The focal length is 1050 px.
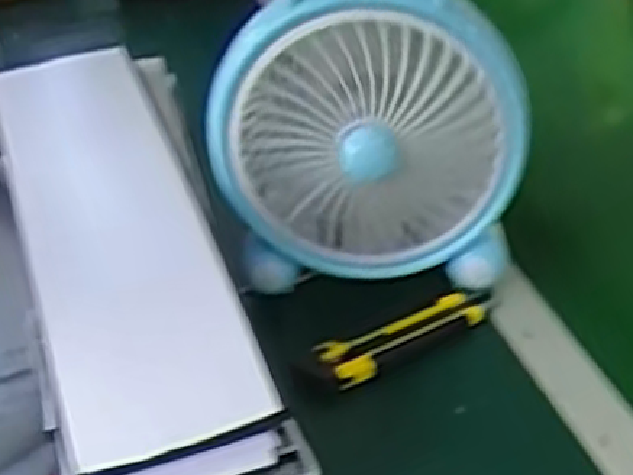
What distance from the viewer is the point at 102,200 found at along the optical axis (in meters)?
1.103

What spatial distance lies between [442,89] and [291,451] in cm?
25.6

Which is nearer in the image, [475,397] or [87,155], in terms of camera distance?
[475,397]

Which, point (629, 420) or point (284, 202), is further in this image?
point (284, 202)

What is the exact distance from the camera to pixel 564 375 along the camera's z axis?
2.253 ft

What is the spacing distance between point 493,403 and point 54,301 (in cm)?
67.7

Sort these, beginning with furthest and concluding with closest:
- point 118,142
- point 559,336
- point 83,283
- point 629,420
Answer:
point 83,283
point 118,142
point 559,336
point 629,420

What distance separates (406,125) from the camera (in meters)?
0.703

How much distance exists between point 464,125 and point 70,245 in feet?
1.939

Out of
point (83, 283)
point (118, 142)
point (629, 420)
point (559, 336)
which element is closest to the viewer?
point (629, 420)

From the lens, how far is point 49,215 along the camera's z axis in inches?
44.82

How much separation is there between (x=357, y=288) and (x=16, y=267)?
1.721ft

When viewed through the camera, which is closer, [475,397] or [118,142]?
[475,397]

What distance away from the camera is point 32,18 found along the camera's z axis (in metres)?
1.383

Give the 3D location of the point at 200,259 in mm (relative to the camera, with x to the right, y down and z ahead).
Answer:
(-128, 25, 1186)

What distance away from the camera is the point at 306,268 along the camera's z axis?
0.759 m

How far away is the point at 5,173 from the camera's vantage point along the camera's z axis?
108.1 centimetres

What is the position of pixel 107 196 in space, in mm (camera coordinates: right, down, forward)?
(-211, -42, 1097)

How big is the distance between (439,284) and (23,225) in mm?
548

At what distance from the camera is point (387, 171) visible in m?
0.717

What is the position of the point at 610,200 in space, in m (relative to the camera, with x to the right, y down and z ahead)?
(0.450, -0.057, 1.579)

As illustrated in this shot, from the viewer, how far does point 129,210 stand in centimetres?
112.2

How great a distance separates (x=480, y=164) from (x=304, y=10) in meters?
0.161
